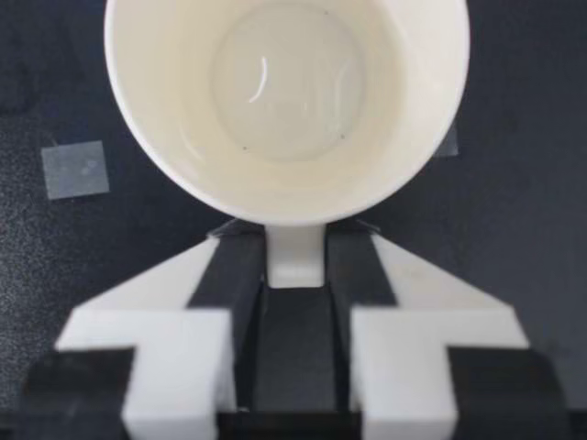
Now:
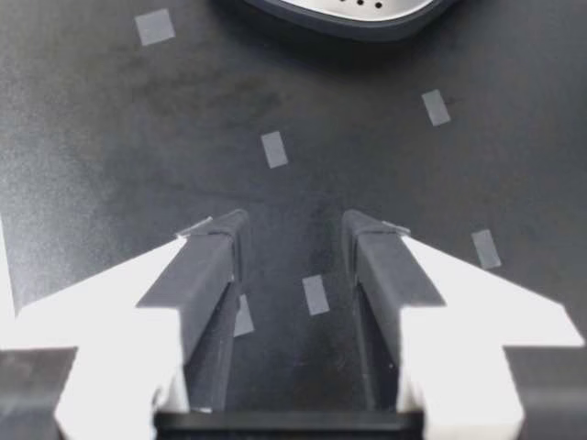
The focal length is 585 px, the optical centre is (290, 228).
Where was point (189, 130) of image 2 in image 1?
out of view
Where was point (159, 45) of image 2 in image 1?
out of view
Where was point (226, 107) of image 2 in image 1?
out of view
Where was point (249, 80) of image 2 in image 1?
out of view
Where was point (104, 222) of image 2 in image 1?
out of view
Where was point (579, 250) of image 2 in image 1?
[563, 154]
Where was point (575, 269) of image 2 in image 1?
[550, 178]
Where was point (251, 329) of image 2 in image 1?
[107, 191]
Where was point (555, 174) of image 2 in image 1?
[565, 40]
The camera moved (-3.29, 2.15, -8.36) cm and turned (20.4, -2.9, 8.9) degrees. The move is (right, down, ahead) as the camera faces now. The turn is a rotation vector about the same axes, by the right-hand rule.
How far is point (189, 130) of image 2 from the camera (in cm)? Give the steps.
Match in image 1: out of view, so can't triangulate
Depth by eye ≈ 31.3 cm
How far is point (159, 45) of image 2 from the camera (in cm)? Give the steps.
Match in image 1: out of view, so can't triangulate
Depth by eye ≈ 32.3 cm
